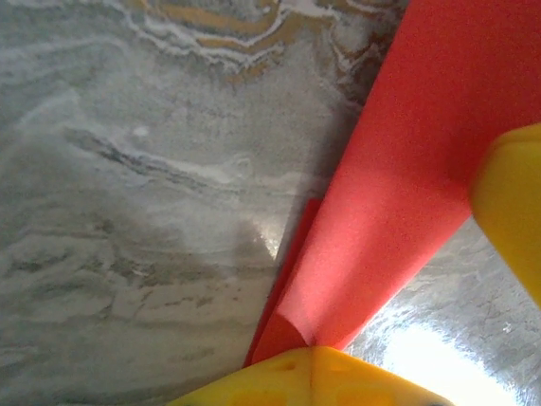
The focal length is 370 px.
Q1. How far is the paper located at (422, 161) from the end effector fingertips? Tell me briefly.
A1. Estimated at 2.2 inches.

